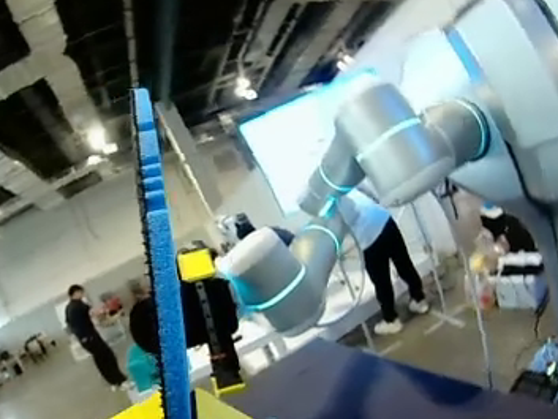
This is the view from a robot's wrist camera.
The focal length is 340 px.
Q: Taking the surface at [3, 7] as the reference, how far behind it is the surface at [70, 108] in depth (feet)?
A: 7.8 feet.
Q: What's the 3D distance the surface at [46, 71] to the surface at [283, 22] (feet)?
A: 14.7 feet.
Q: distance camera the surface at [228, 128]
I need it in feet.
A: 25.2 feet.
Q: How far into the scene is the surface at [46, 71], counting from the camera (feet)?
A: 12.8 feet.
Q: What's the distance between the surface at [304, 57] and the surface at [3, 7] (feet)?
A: 19.8 feet.
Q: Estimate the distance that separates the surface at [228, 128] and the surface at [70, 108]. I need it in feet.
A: 12.0 feet.
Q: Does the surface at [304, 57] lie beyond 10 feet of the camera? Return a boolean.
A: True
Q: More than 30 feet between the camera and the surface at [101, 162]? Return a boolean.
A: False
